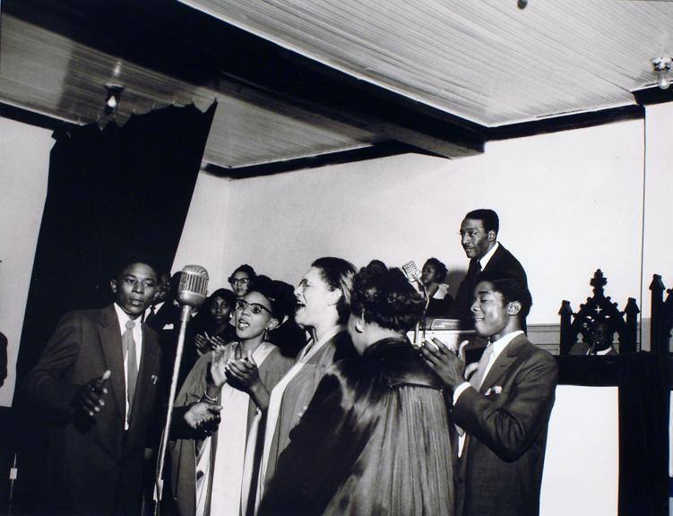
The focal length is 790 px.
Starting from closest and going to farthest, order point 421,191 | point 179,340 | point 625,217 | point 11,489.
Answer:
point 179,340, point 11,489, point 625,217, point 421,191

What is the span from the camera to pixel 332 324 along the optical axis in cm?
425

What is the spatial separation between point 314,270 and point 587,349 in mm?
2069

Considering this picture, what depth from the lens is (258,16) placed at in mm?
4652

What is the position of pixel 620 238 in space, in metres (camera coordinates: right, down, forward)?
(1.99, -0.13, 5.55)

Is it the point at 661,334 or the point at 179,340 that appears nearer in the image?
the point at 179,340

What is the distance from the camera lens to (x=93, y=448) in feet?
14.5

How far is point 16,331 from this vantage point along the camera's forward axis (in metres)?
6.42

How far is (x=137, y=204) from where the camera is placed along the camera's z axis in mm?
4609

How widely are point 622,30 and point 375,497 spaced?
3051 millimetres

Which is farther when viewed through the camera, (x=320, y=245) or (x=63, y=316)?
(x=320, y=245)

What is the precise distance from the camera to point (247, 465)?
14.7 feet

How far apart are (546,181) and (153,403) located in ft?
10.9

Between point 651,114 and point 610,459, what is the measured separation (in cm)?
235

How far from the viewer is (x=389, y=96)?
5.60 m

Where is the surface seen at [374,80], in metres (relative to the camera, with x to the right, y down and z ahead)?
(0.26, -1.24, 5.52)

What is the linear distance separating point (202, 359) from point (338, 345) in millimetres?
1130

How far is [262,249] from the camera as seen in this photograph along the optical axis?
7.89 metres

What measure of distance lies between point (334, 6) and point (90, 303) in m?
2.23

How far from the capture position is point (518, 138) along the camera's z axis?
6.23 metres

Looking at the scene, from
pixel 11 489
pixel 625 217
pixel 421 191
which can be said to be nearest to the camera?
pixel 11 489

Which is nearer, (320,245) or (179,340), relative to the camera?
(179,340)

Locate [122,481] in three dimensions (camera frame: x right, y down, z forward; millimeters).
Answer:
(-1211, 1265, 4492)
